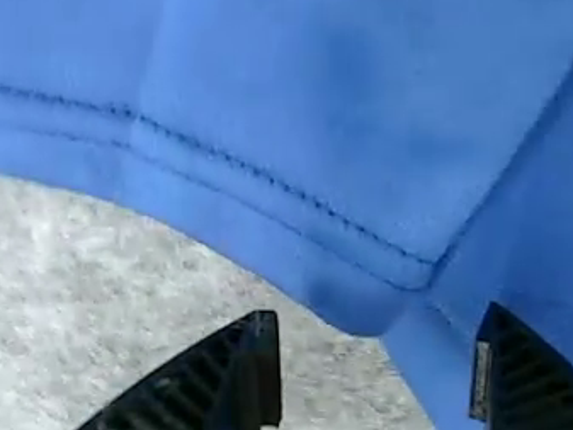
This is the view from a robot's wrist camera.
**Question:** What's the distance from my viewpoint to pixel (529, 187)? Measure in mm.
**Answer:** 147 millimetres, roughly.

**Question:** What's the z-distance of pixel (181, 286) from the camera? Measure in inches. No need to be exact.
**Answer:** It's 7 inches away.

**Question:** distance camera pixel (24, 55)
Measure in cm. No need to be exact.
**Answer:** Around 14 centimetres.

